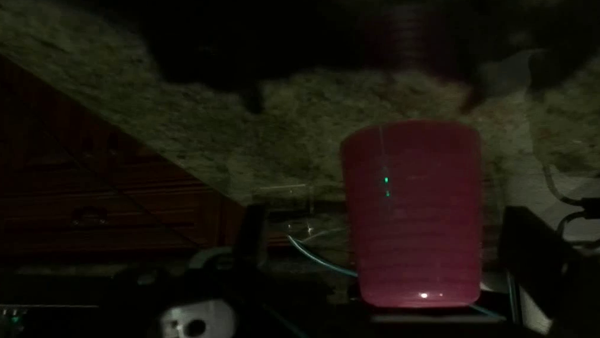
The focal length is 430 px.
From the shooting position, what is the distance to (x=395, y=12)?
140 millimetres

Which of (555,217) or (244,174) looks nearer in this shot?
(244,174)

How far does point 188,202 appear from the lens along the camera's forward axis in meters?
1.032

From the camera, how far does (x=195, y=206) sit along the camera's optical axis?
3.350 feet

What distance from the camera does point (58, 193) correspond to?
1.151 meters

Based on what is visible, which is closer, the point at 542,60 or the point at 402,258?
the point at 542,60

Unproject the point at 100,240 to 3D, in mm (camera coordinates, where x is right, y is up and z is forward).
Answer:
(-489, -176, 1067)

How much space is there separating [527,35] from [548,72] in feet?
0.098

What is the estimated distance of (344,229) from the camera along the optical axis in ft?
1.511

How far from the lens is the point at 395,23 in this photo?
0.146 meters

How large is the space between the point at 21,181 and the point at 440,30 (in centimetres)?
133.3

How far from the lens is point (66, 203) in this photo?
1134 millimetres

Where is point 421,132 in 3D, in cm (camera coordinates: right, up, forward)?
(5.8, 1.7, 20.9)

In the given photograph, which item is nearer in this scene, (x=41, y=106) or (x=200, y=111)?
(x=200, y=111)

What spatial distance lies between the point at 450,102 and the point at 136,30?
0.133 meters

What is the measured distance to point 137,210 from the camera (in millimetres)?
1067

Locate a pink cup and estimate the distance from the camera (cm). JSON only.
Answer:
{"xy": [414, 214], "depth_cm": 20.1}

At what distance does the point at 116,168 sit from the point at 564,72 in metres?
1.119
